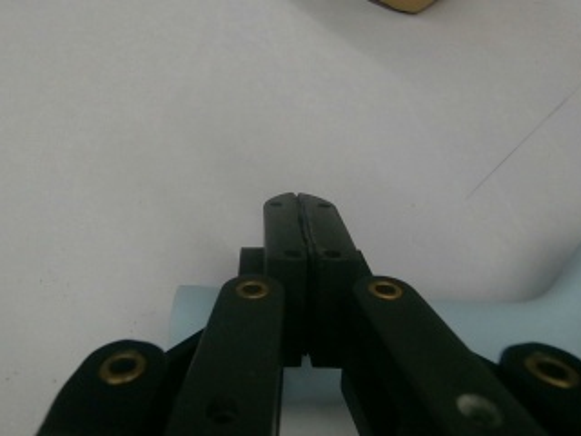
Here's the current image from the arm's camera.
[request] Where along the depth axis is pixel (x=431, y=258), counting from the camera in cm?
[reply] I'd estimate 13.5 centimetres.
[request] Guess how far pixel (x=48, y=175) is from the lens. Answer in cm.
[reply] The depth is 13.8 centimetres.
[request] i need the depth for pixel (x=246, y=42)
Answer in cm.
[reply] Around 18.1 centimetres.
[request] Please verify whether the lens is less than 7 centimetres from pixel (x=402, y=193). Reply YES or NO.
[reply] NO
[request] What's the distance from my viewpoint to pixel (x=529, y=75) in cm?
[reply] Approximately 18.4 centimetres.
